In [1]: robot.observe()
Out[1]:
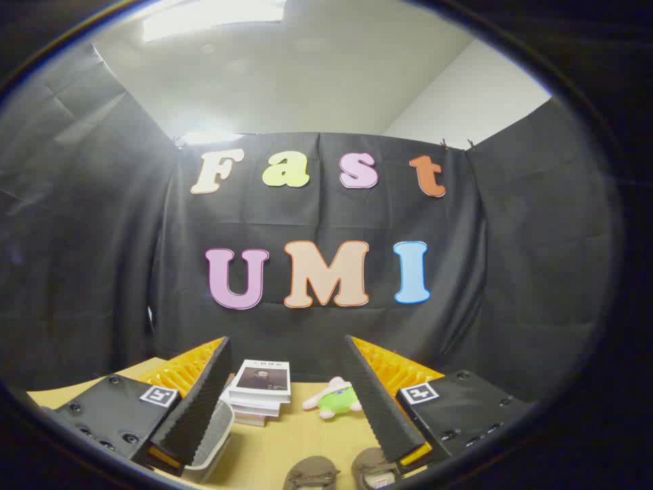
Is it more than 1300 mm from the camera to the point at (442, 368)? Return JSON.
{"value": false}

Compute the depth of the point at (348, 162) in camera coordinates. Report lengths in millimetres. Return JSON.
{"value_mm": 1141}

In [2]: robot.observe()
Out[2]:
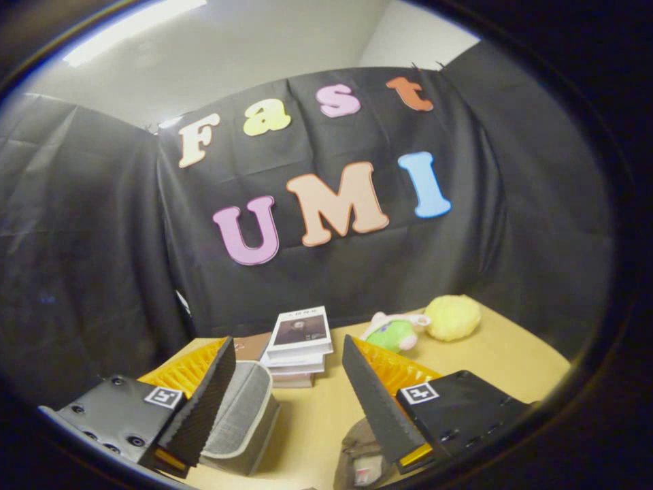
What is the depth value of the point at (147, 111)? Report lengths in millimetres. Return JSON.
{"value_mm": 926}

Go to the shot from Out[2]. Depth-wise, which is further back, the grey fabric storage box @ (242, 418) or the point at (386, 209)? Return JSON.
{"value": "point at (386, 209)"}

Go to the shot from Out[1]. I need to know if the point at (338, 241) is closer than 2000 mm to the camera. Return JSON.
{"value": true}

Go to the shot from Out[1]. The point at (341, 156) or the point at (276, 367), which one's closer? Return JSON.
{"value": "point at (276, 367)"}

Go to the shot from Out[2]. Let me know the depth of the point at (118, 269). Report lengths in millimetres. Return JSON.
{"value_mm": 605}

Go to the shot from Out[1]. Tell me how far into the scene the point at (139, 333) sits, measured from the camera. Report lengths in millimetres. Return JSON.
{"value_mm": 691}

